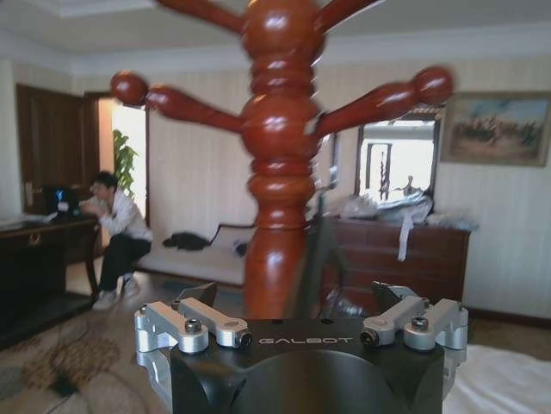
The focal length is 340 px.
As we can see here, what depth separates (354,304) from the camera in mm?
2941

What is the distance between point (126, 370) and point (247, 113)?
229.0cm

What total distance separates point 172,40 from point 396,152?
247.0 cm

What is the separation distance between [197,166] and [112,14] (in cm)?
158.9

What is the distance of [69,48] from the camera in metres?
3.82

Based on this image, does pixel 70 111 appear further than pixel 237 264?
Yes

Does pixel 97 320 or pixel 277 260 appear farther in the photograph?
pixel 97 320

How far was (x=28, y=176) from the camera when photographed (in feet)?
11.88

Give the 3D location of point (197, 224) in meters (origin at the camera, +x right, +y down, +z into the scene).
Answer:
(-0.911, 0.149, 3.884)

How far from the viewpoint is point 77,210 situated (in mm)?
2714

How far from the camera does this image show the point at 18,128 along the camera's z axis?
3495 mm

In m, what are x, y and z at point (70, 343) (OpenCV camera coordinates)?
(-1.468, 0.935, 2.382)

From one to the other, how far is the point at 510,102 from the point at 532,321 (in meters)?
1.91

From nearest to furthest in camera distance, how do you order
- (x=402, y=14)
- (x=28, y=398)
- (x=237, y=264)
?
(x=28, y=398) → (x=402, y=14) → (x=237, y=264)

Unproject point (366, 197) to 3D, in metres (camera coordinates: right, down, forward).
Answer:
(0.810, -0.132, 3.086)

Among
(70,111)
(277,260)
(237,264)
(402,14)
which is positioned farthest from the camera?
(70,111)

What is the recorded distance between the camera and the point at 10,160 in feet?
11.69

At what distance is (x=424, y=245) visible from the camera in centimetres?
272.4

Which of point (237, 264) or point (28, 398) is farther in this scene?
point (237, 264)

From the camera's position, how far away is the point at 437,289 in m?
2.74

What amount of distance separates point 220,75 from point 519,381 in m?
3.48

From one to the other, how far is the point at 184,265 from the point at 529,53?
3.45m

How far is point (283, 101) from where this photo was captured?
1.046ft
